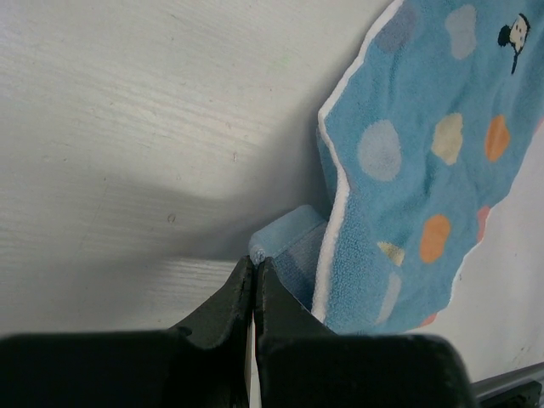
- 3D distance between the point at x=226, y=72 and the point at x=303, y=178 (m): 0.077
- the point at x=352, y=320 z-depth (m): 0.168
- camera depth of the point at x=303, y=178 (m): 0.209
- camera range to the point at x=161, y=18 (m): 0.150
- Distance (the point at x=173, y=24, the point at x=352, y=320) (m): 0.168
